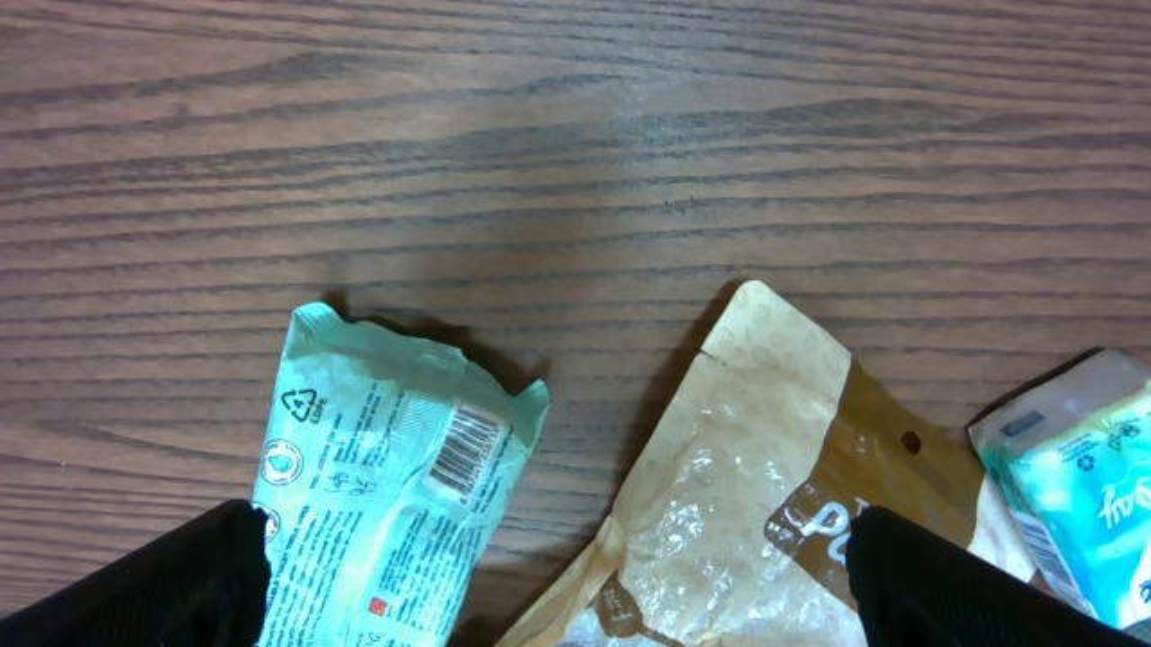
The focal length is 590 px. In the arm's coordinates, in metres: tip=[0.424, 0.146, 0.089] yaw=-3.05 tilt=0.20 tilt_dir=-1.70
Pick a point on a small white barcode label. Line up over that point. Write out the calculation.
Small white barcode label: pixel (477, 428)
Going straight down, the gripper lands at: (558, 363)
Gap right in the image ~ -0.024 m
Gap up in the image ~ -0.013 m
Image right, in the arm's axes = (cos(yaw), sin(yaw)) = (cos(-3.05), sin(-3.05)) = (-0.996, -0.091)
Image up, in the arm's axes = (-sin(yaw), cos(yaw)) = (0.091, -0.996)
Move = gap right * image right + gap up * image up = -0.024 * (-0.996, -0.091) + (-0.013) * (0.091, -0.996) = (0.023, 0.015) m
Goal = tip + move = (0.424, 0.146) + (0.023, 0.015) = (0.447, 0.161) m
Distance to move = sqrt(0.023**2 + 0.015**2) = 0.027 m
Lined up before the move (within 0.02 m)? 0.027 >= 0.02, so no
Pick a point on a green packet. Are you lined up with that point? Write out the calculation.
Green packet: pixel (401, 434)
Going straight down, the gripper lands at: (558, 363)
Gap right in the image ~ -0.045 m
Gap up in the image ~ -0.014 m
Image right, in the arm's axes = (cos(yaw), sin(yaw)) = (cos(-3.05), sin(-3.05)) = (-0.996, -0.091)
Image up, in the arm's axes = (-sin(yaw), cos(yaw)) = (0.091, -0.996)
Move = gap right * image right + gap up * image up = -0.045 * (-0.996, -0.091) + (-0.014) * (0.091, -0.996) = (0.044, 0.018) m
Goal = tip + move = (0.424, 0.146) + (0.044, 0.018) = (0.468, 0.164) m
Distance to move = sqrt(0.044**2 + 0.018**2) = 0.048 m
Lined up (within 0.02 m)? 0.048 >= 0.02, so no
